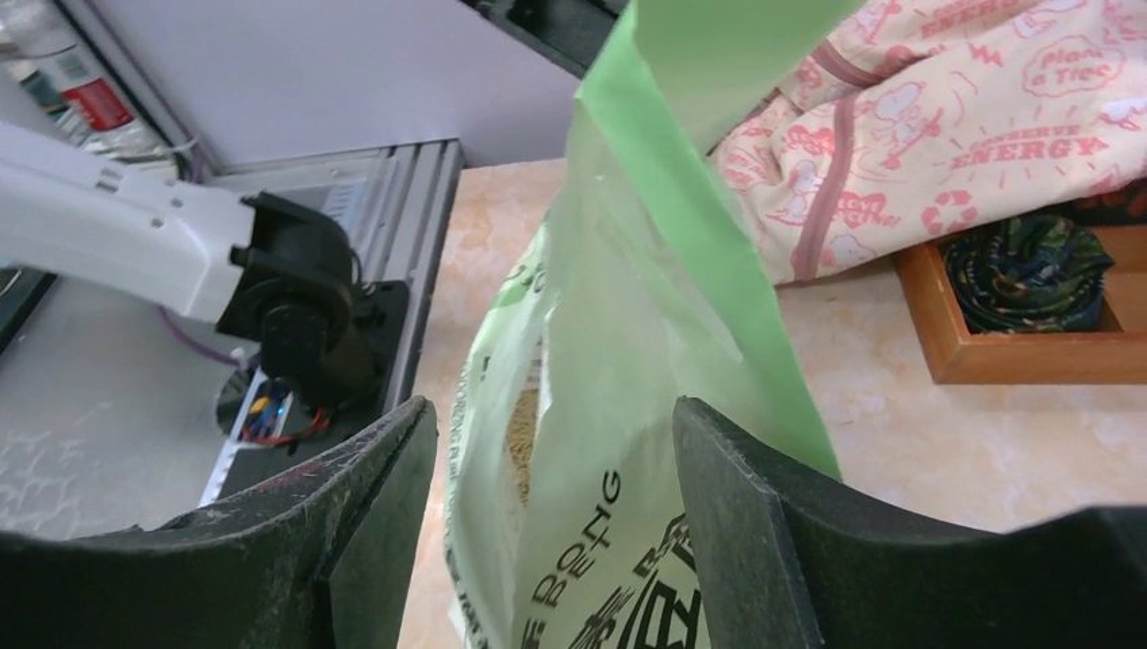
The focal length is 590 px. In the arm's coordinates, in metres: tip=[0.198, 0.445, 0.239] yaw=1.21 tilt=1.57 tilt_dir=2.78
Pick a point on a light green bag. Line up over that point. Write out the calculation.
Light green bag: at (639, 294)
Going straight down, the gripper lands at: (558, 409)
Error right in the picture ≈ 0.023 m
Error up in the picture ≈ 0.019 m
Picture right, in the arm's axes = (cos(yaw), sin(yaw)) = (cos(1.21), sin(1.21)) = (0.353, 0.936)
Picture up, in the arm's axes = (-sin(yaw), cos(yaw)) = (-0.936, 0.353)
Move = error right × picture right + error up × picture up = 0.023 × (0.353, 0.936) + 0.019 × (-0.936, 0.353) = (-0.010, 0.028) m
Goal = tip + move = (0.198, 0.445) + (-0.010, 0.028) = (0.188, 0.473) m
Distance to move = √((-0.010)² + 0.028²) = 0.030 m
Lined up before the move (within 0.02 m)? 0.030 ≥ 0.02, so no
